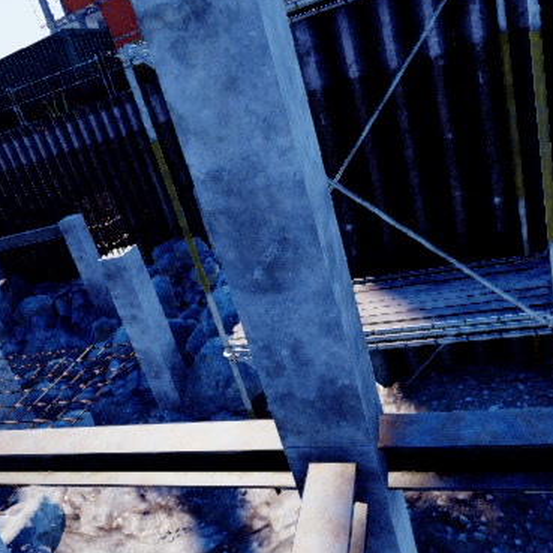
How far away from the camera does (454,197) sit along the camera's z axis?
21.9 feet

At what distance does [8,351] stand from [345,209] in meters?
15.0

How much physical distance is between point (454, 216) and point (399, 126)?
4.87ft

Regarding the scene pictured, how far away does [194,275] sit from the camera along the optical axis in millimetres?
14715

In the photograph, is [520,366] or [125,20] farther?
[125,20]

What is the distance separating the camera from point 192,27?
2.25 metres

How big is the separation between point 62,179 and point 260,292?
17.0m

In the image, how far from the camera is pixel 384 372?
8.19 meters

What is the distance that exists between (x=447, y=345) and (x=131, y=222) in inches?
512

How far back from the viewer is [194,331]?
12.6 m

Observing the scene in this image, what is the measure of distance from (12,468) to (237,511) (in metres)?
4.12

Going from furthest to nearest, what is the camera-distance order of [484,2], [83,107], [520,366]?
[83,107] > [520,366] > [484,2]

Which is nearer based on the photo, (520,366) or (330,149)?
(330,149)

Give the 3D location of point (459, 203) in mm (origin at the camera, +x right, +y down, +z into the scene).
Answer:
(2498, -1030, 6698)

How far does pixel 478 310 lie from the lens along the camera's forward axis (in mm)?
5895

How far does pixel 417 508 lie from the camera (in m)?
6.15

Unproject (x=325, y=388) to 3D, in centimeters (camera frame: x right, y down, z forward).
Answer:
(30, 69, 303)

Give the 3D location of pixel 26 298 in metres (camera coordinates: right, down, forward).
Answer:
(-9.62, 0.82, 17.96)

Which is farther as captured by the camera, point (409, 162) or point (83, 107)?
point (83, 107)

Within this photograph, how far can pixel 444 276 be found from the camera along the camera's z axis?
22.6ft

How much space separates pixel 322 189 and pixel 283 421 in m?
1.54

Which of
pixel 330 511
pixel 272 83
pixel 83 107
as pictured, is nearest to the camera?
pixel 272 83

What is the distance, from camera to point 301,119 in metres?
2.64
